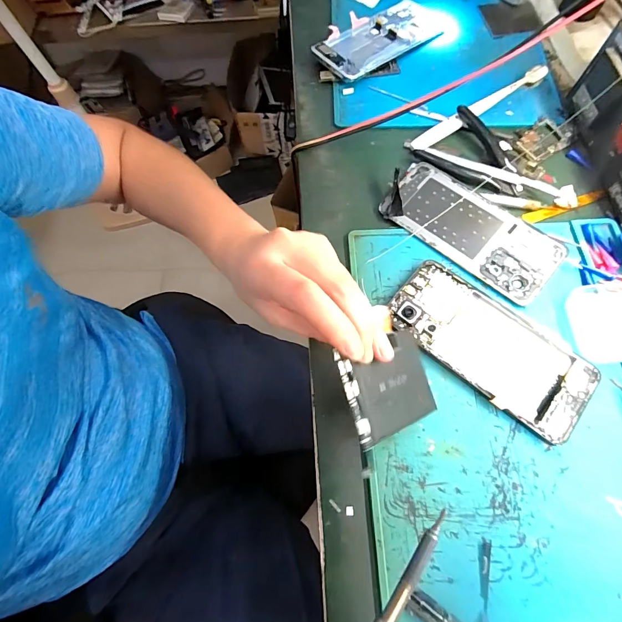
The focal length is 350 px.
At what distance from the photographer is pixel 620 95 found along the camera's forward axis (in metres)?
0.310

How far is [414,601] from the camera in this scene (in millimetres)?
220

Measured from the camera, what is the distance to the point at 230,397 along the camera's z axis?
498 mm

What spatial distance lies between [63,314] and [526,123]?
0.499m

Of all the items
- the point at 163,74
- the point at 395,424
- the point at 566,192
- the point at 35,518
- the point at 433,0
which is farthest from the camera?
the point at 163,74

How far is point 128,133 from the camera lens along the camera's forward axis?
1.144ft

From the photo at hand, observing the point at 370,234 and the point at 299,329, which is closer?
the point at 299,329

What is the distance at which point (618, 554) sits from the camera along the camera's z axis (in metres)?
0.231

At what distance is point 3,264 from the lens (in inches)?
9.72

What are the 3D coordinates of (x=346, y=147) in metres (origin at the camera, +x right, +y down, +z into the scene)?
(0.038, -0.175, 0.373)

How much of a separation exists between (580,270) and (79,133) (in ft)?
1.496

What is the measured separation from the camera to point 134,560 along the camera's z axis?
1.289 feet

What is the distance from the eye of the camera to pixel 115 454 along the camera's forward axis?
0.330 metres

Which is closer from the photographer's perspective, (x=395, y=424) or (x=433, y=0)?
(x=395, y=424)

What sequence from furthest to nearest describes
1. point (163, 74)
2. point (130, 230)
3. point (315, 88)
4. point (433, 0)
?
point (163, 74) > point (130, 230) > point (433, 0) > point (315, 88)

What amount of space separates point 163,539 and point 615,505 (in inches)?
17.33

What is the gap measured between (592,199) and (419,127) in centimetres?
18.5

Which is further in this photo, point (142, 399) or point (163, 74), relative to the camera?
point (163, 74)

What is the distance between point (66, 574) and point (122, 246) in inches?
43.60

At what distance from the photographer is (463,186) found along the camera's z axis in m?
0.338

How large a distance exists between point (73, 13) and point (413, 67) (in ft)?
3.025

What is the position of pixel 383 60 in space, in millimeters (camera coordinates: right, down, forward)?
(85, -296, 412)

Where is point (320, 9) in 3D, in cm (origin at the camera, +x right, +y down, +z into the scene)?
(1.3, -40.2, 46.5)
